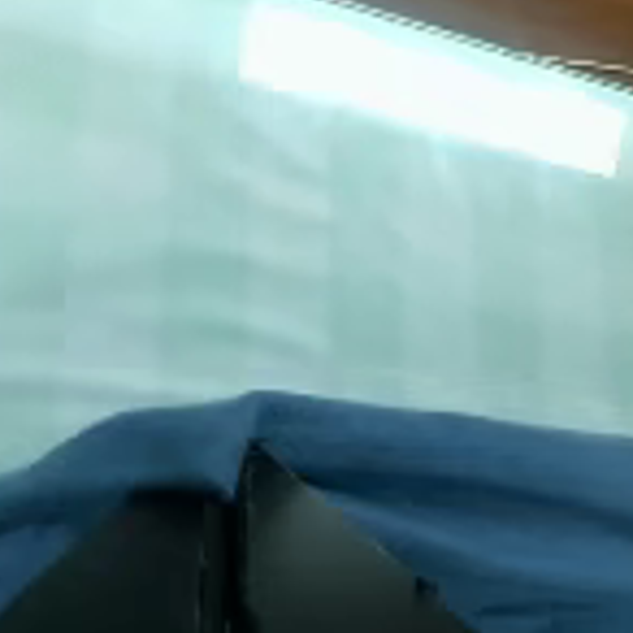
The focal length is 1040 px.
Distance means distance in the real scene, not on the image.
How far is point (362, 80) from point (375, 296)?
0.112 m

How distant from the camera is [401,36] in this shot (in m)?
0.532

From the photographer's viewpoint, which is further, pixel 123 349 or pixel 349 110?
pixel 349 110

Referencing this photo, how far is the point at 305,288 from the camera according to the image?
0.460 meters

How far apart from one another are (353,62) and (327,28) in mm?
21

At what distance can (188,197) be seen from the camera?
44.6cm

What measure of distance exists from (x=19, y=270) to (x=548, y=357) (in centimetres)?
25.8

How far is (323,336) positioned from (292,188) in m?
0.070

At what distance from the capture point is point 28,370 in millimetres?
390

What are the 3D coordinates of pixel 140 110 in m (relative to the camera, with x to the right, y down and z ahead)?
(-0.076, -0.089, 0.447)

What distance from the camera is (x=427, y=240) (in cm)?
50.0

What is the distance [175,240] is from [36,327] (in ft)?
0.238

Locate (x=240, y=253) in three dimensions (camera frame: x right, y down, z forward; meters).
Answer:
(-0.033, -0.027, 0.450)

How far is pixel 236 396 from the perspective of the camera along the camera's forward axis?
0.428 m

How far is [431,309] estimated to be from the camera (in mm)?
489

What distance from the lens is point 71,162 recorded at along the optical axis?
1.391 ft

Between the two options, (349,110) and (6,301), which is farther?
(349,110)

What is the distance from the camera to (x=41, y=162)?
0.418 meters

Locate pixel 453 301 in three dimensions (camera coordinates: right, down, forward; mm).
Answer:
(64, -7, 497)

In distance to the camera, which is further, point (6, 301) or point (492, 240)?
point (492, 240)

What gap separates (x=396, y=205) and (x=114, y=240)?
143 mm
